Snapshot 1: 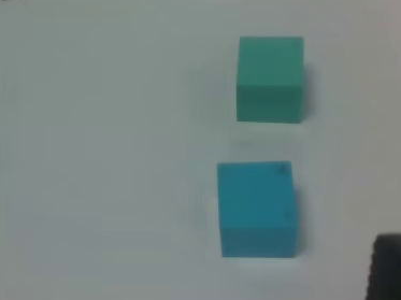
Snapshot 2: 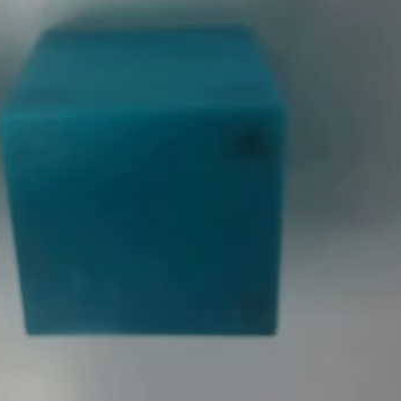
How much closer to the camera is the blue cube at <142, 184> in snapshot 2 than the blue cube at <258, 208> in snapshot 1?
25.3 centimeters.

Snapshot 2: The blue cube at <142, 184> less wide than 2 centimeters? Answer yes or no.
No.

